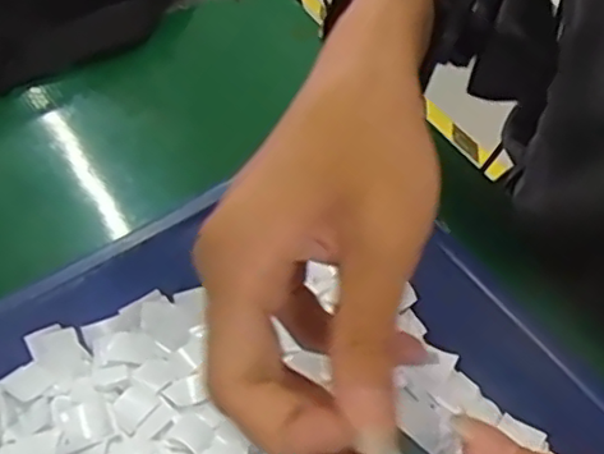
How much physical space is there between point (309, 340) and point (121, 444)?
0.097 metres

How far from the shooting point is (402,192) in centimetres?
21.8

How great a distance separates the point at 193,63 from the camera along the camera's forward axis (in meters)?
0.511

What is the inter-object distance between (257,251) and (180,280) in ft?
0.492

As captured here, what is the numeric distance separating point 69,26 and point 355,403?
34.6 cm

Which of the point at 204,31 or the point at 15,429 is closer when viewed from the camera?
the point at 15,429

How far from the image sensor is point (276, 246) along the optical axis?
206mm

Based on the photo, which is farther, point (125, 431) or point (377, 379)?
point (125, 431)

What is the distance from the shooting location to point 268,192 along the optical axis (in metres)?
0.209

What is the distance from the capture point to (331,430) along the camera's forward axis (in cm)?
20.6

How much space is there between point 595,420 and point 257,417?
146 millimetres

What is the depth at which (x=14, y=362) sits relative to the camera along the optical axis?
1.048ft

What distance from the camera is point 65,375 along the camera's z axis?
12.70 inches

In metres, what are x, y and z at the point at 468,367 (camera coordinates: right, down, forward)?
(0.072, 0.061, 0.316)

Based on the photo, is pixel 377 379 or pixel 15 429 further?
pixel 15 429

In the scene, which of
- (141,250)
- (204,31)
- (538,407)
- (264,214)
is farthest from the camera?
(204,31)

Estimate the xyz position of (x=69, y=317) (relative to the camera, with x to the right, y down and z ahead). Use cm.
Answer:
(-10.3, 4.0, 32.6)

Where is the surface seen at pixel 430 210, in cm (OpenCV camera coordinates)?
(3.9, -0.5, 22.2)

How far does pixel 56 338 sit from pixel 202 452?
0.086 m

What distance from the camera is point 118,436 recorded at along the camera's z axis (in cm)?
30.2

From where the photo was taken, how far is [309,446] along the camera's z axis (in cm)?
20.6

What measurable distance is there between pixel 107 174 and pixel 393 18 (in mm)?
212

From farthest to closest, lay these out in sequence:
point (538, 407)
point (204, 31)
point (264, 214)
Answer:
point (204, 31) > point (538, 407) > point (264, 214)
